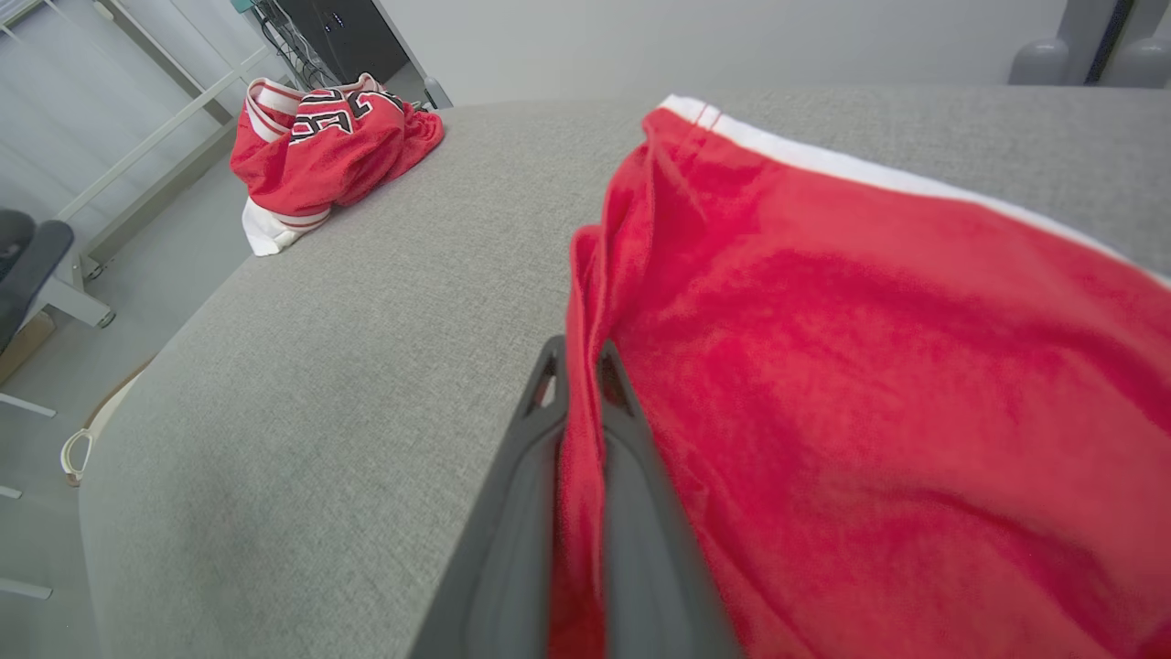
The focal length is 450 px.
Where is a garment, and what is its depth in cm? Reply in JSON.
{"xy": [331, 140], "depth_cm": 34.6}
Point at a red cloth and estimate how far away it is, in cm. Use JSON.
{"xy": [920, 550], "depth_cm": 10.1}
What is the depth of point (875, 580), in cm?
10.0
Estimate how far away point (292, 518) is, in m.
0.20
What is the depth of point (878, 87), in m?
0.25
